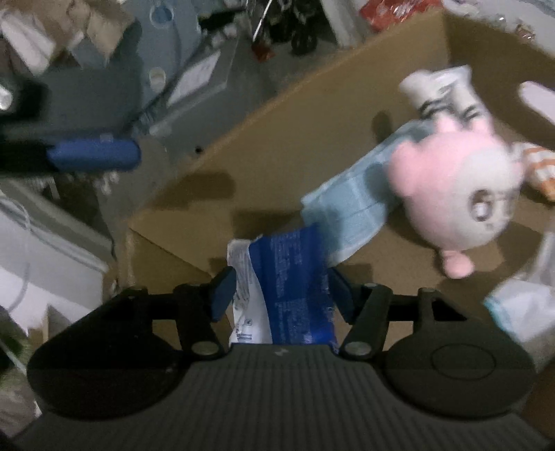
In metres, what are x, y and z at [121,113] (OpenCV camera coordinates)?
(-1.286, -0.800, 1.736)

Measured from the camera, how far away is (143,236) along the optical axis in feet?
0.625

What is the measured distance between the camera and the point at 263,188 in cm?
22.1

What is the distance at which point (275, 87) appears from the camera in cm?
128.2

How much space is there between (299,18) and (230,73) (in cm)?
88.7

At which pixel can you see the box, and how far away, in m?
(278, 153), 0.206 m

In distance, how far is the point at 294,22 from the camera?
140.2cm

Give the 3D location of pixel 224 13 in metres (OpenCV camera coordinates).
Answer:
(-0.359, -1.290, 1.309)

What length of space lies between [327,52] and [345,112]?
1.407 metres

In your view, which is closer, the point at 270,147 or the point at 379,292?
the point at 379,292

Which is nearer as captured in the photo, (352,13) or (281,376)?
(281,376)

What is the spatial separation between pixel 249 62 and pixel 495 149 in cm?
108.6

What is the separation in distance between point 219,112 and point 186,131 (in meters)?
0.145

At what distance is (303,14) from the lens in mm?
1222

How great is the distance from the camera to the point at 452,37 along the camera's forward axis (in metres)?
0.191

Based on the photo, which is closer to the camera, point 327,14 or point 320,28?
point 327,14

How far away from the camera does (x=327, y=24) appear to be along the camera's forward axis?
1359 mm

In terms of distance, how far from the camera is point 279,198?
0.772 feet

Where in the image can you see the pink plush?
[458,187]
